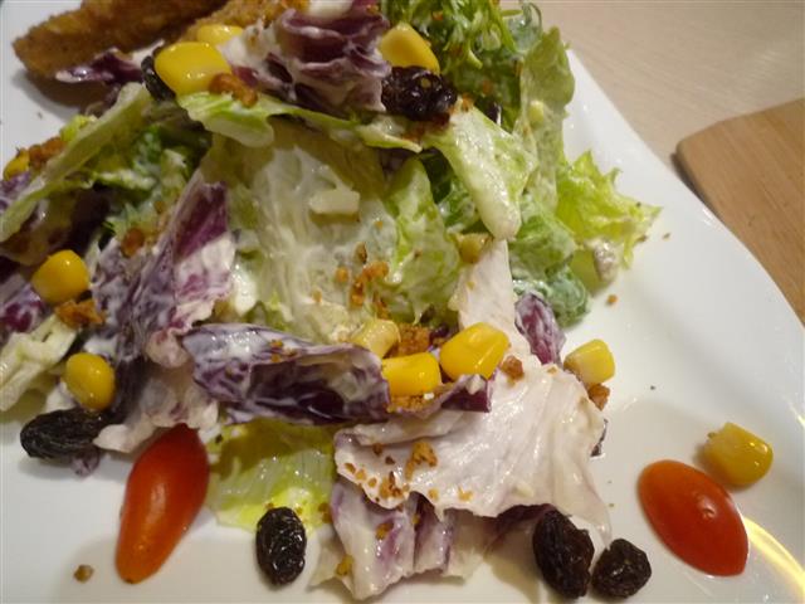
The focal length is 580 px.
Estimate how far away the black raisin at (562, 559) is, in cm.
13.6
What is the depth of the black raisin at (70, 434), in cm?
14.3
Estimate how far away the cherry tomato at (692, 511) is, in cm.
14.0
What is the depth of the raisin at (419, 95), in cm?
14.7
